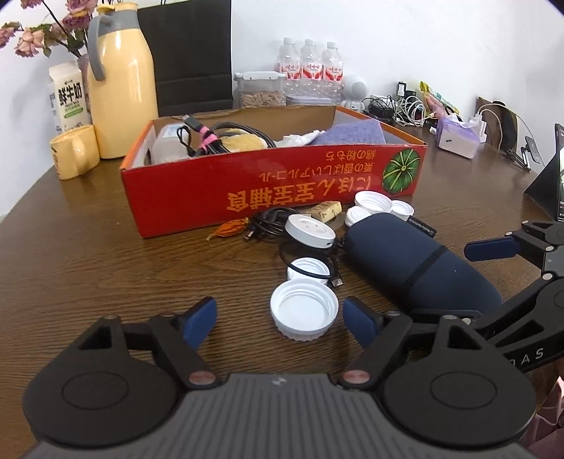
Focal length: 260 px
Find the distance between the yellow mug at (x=74, y=151) and the black paper bag at (x=190, y=52). [mm]
Just about 336 millimetres.
Find the distance between the tissue pack at (x=457, y=138) and the large white cap at (x=304, y=309). [mm]
Just about 592 millimetres.
Find the distance between the red cardboard box at (x=267, y=197) and the yellow thermos at (x=122, y=78). [mm]
Just about 374 millimetres.
Find the distance between pixel (x=425, y=53) and pixel (x=395, y=191). [mm]
Just about 812 millimetres.
Find the distance between pixel (x=439, y=196) and the white round puck at (x=309, y=230). [mm]
Just about 239 millimetres.
Find the distance between pixel (x=322, y=222) and pixel (x=250, y=165). [mm]
Just about 79 millimetres.
I need to know which is nearer the camera, the large white cap at (x=304, y=309) or the black paper bag at (x=190, y=52).
The large white cap is closer.
depth from camera for the red cardboard box at (x=267, y=197)
[mm]
It's about 243 millimetres away.
